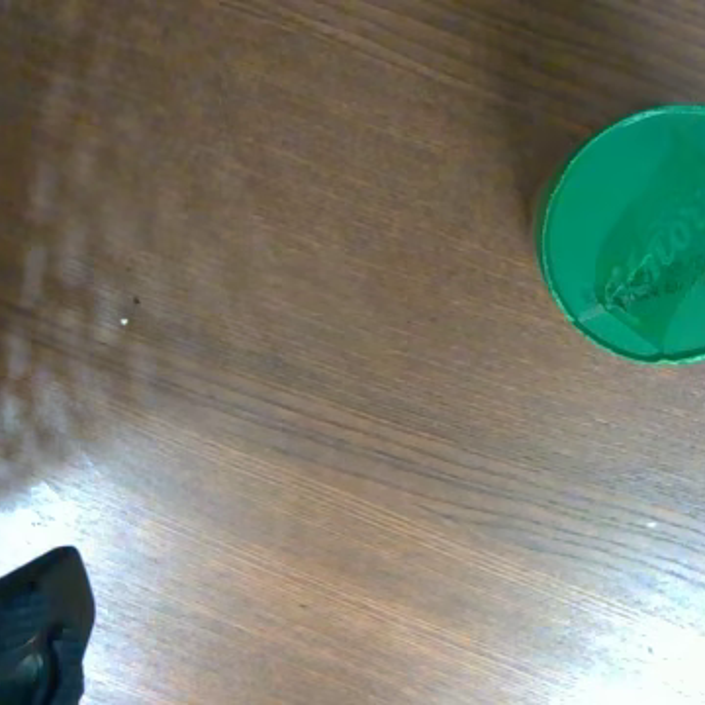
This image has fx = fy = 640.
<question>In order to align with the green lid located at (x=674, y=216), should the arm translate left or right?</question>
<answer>Right for the green lid located at (x=674, y=216).</answer>
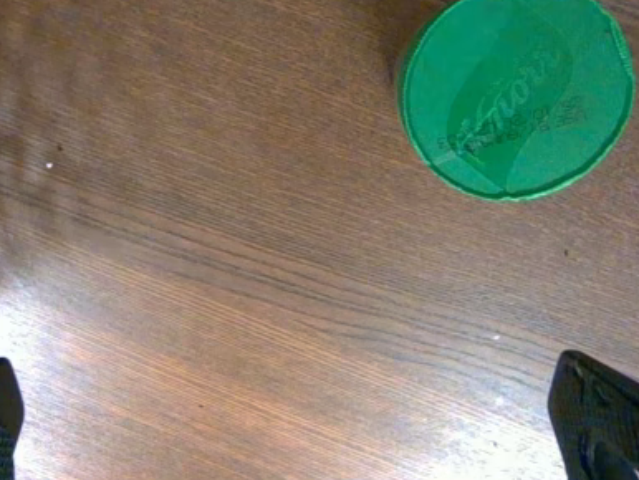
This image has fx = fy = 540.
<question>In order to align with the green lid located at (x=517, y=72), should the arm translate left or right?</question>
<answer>Right for the green lid located at (x=517, y=72).</answer>
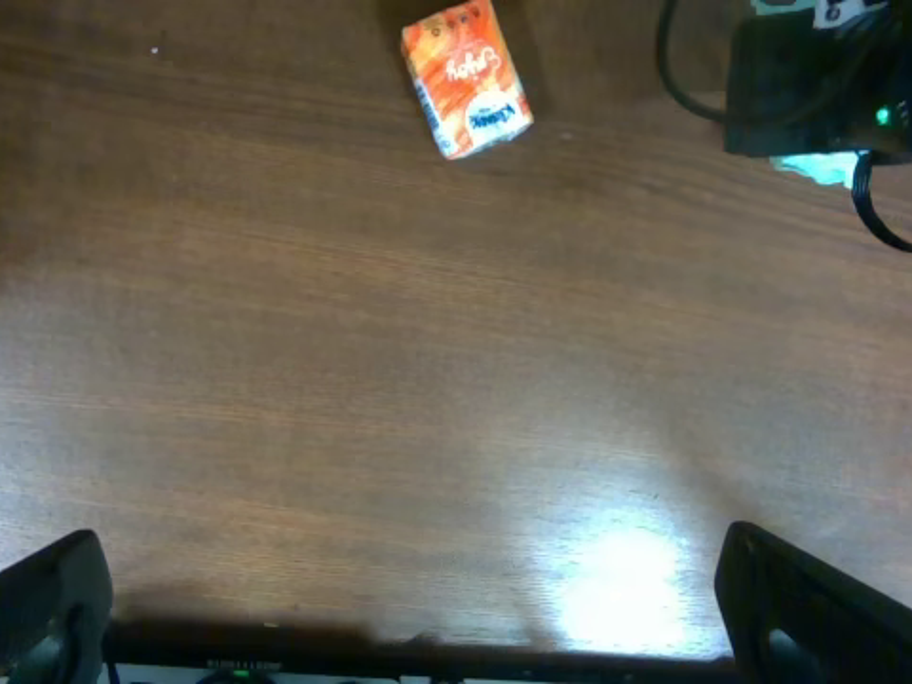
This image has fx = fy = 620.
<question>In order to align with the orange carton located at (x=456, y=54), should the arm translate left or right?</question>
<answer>Right for the orange carton located at (x=456, y=54).</answer>
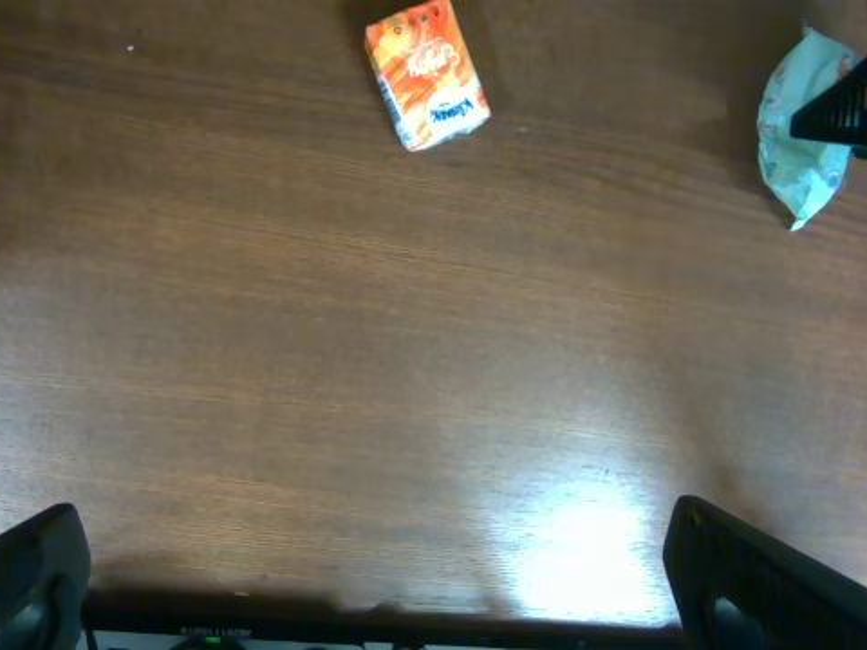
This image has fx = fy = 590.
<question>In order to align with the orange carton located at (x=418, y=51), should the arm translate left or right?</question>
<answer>Right for the orange carton located at (x=418, y=51).</answer>
